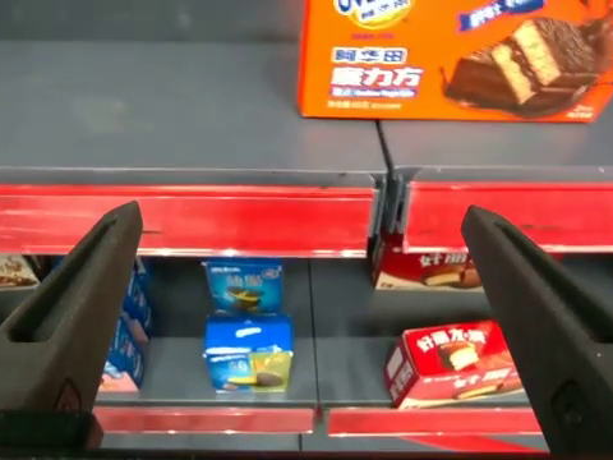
The orange box at (456, 59) lies at roughly 230mm from the camera.
From the lens, the surface at (429, 371) is about 488mm away.
How much farther the surface at (367, 192) is than the surface at (521, 274) from the camera: 125mm.
